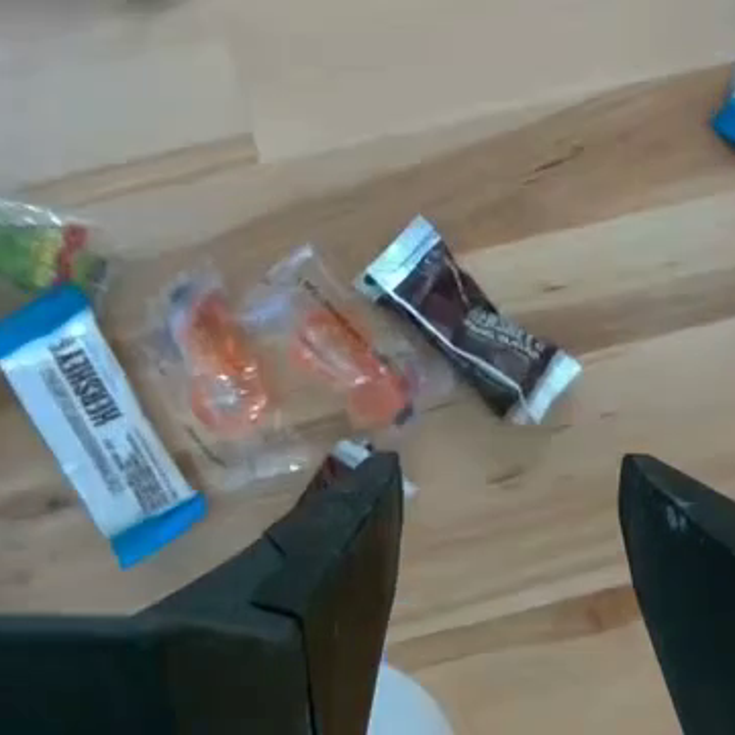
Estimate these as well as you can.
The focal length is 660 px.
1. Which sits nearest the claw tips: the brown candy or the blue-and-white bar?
the brown candy
